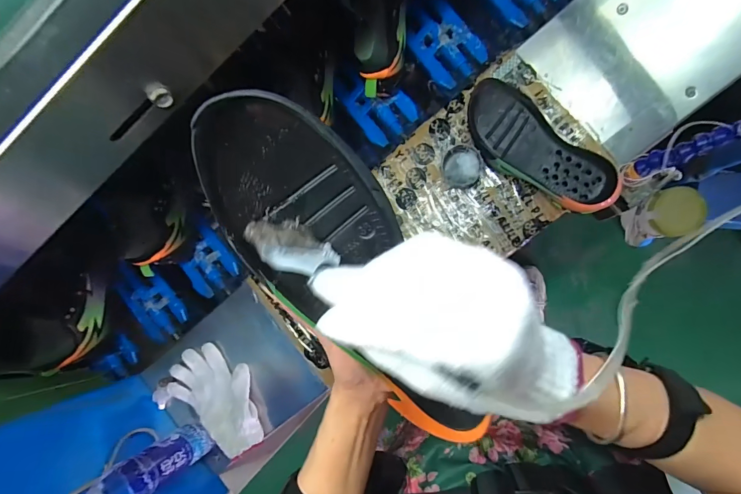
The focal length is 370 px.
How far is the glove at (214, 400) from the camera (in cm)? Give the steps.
Edges: (181, 353), (263, 439)
Real size ~ 20.5 cm
Size in the image = sqrt((263 - 181)**2 + (439 - 353)**2) = 119 px
Depth = focal length * real size / size in the image = 370 * 20.5 / 119 = 63.7 cm
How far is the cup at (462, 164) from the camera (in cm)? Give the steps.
Edges: (462, 145), (462, 189)
Real size ~ 6.7 cm
Size in the image = 189 - 145 = 44 px
Depth = focal length * real size / size in the image = 370 * 6.7 / 44 = 56.3 cm
